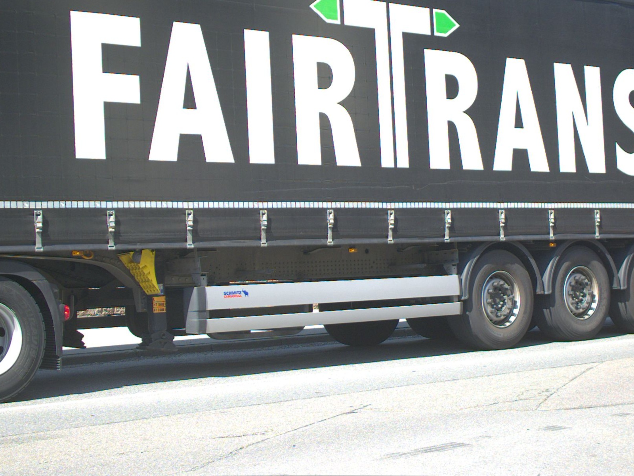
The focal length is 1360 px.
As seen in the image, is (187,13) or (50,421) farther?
(187,13)

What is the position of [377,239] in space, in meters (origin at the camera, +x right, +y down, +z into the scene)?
(0.59, 0.01, 13.17)

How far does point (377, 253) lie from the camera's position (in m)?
13.4

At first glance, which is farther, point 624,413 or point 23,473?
point 624,413

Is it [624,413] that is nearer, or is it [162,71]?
[624,413]

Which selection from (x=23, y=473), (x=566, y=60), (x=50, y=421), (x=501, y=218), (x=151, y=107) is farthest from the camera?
(x=566, y=60)

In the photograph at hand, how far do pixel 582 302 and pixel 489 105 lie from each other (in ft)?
8.37

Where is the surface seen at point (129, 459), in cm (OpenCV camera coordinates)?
(-112, 132, 813)

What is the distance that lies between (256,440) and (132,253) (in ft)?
10.0

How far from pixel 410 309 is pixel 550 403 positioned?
17.0ft

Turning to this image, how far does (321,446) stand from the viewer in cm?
863

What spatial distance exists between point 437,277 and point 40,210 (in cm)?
503

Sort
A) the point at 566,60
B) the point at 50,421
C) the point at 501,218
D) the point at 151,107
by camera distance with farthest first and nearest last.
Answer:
the point at 566,60 > the point at 501,218 > the point at 151,107 > the point at 50,421

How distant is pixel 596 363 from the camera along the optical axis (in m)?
12.7

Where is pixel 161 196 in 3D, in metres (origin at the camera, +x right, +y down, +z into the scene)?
(-1.29, -0.34, 11.24)

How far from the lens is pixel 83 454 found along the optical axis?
8254 mm

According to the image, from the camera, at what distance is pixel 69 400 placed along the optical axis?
1079 cm

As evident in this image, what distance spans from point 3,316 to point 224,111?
270 cm

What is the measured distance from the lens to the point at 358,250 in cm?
1352

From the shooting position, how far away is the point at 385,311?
13.1 metres

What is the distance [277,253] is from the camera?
1288 centimetres

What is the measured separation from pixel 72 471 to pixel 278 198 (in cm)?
467

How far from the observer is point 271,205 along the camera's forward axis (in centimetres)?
1211
